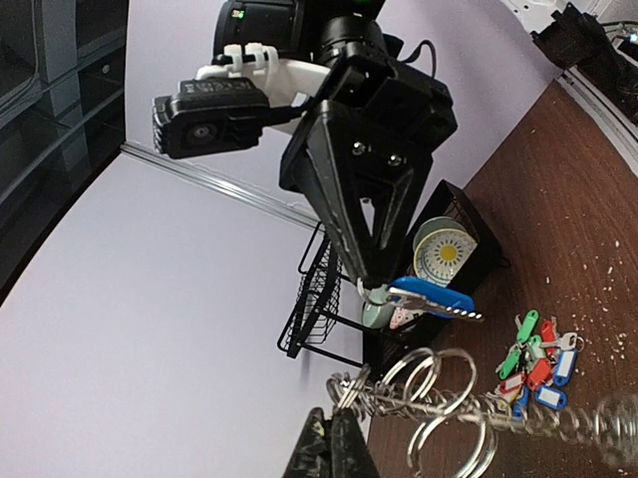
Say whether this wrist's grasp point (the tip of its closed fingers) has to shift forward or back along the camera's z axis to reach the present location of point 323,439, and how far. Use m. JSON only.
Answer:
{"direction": "back", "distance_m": 0.019}

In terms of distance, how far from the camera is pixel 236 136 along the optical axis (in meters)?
0.150

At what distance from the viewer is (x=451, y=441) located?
17.07 inches

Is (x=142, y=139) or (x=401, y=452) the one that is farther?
(x=142, y=139)

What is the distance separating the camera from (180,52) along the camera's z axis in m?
0.659

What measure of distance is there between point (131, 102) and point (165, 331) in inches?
25.53

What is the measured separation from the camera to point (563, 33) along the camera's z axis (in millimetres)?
291

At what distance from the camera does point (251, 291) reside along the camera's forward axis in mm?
825

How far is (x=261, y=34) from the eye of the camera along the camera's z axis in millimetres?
185

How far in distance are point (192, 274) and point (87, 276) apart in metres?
0.278

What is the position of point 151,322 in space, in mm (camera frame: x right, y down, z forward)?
(-408, 170, 685)

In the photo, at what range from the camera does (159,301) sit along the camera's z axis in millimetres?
718

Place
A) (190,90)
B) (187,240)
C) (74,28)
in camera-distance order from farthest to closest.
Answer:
1. (74,28)
2. (187,240)
3. (190,90)

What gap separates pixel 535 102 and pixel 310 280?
0.670m

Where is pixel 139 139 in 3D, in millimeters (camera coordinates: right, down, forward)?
(-589, -337, 893)

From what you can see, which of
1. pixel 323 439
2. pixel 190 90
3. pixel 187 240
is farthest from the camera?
pixel 187 240

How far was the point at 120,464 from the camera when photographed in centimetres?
48.7

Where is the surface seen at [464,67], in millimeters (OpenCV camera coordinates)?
(265, -354, 554)

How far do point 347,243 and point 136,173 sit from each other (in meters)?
0.976

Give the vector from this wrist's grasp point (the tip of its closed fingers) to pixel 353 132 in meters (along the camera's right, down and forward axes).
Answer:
(0.011, -0.107, 0.058)

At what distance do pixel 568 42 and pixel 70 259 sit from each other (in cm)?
107.3

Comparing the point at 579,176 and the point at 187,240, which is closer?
the point at 579,176

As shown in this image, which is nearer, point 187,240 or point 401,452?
point 401,452

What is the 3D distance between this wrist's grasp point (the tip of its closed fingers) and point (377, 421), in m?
0.691

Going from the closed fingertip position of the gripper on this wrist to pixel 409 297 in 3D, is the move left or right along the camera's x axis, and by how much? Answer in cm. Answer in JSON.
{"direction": "right", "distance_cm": 3.5}

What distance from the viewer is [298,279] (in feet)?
2.935

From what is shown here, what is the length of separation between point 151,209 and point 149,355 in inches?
16.20
